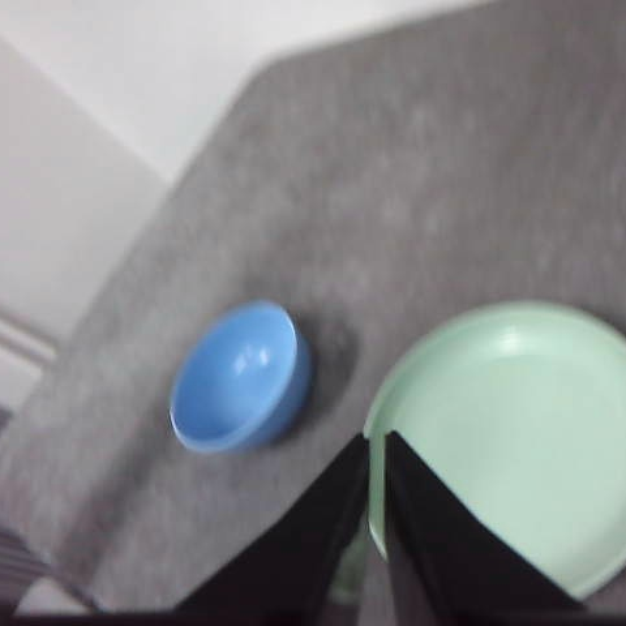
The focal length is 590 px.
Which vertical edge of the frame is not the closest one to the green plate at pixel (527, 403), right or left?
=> Left.
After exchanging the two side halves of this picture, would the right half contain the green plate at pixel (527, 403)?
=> No.
